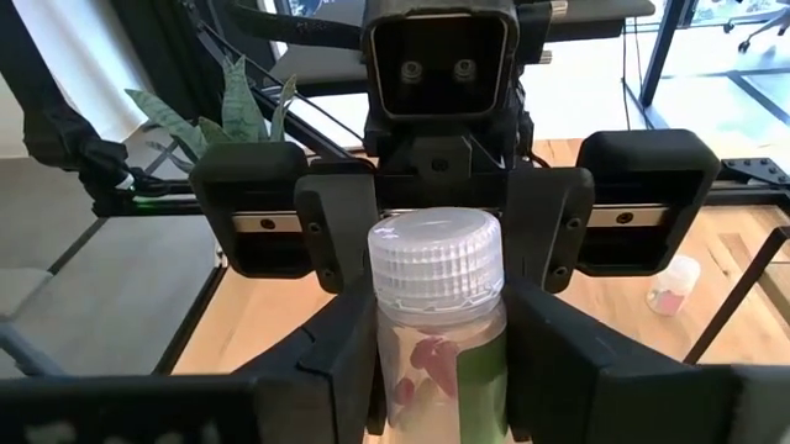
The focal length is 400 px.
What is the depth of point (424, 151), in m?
0.137
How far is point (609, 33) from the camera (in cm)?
76.1
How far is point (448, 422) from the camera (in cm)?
8.9
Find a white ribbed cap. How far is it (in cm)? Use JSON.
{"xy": [435, 246], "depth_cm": 8.1}
